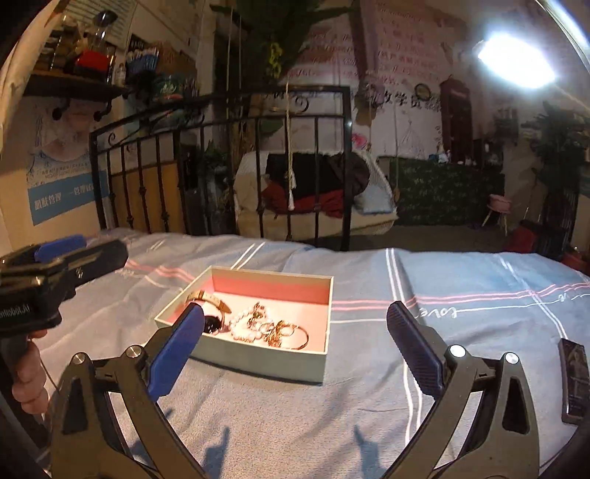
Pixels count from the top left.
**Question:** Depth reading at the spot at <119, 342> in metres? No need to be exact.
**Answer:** 0.2

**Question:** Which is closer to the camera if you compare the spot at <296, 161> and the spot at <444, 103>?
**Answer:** spot at <296, 161>

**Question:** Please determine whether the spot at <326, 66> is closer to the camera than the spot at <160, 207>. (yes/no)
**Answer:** no

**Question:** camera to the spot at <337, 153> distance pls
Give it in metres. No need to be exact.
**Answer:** 1.8

